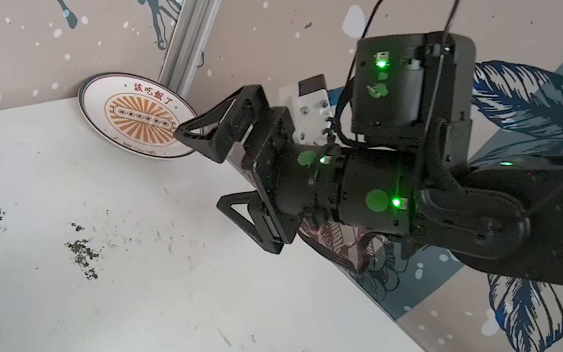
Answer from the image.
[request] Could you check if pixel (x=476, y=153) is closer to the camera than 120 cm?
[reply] yes
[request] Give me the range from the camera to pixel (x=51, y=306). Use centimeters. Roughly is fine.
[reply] 32 cm
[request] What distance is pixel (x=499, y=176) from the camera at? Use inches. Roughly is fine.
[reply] 10 in
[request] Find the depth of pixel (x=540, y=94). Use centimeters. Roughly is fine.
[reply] 46 cm
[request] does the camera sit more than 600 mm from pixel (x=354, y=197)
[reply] no
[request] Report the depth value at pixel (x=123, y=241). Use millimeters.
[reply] 404 mm
